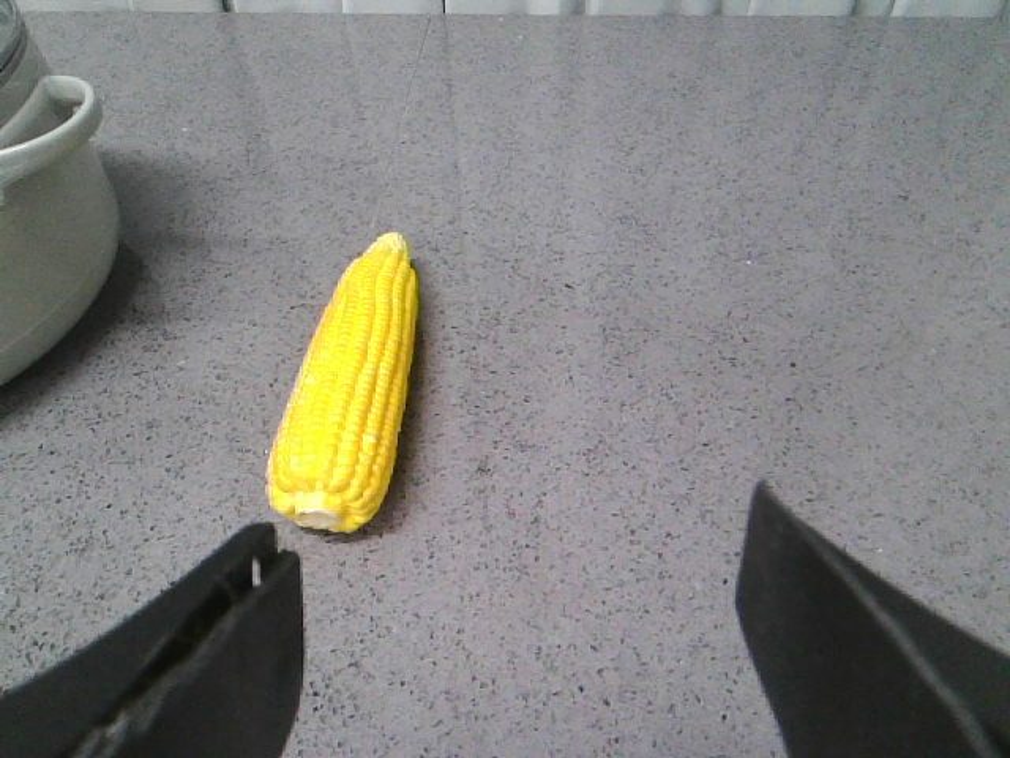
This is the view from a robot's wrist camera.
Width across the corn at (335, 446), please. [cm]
4.7 centimetres
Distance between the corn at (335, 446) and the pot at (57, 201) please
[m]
0.189 metres
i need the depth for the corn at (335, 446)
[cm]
31.4 centimetres
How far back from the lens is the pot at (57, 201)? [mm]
371 millimetres
